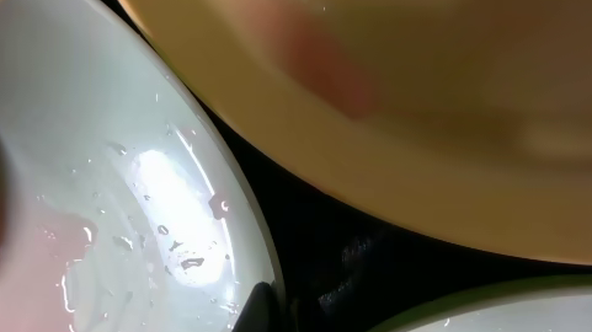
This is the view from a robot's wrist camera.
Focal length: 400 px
<question>how far away is the point at [515, 310] from the camera in this shot
I need it in millimetres. Roughly is fine.</question>
<answer>100</answer>
<question>How far would I have to move to get from the point at [569, 320] to the point at [101, 185] in a straight line, in millimetres? Roughly is fine.</question>
<answer>122</answer>
<question>Give me the range from the camera to the point at [216, 17]. I need it in millimetres. Roughly is fine.</question>
<answer>86</answer>
<question>How much distance lies between the point at [33, 252] and the point at [122, 325], point to point, in millimetres? Roughly is fine.</question>
<answer>34</answer>
<question>Under 200 mm from the camera, the point at [490, 249]? Reply YES or NO.</question>
<answer>YES</answer>
<question>So how far is the point at [216, 17] from the point at [515, 310], in millimetres? Roughly is fine.</question>
<answer>99</answer>
<question>Tell me the distance from the viewpoint to the point at [569, 320]. I need it in millimetres. Roughly is fine.</question>
<answer>101</answer>
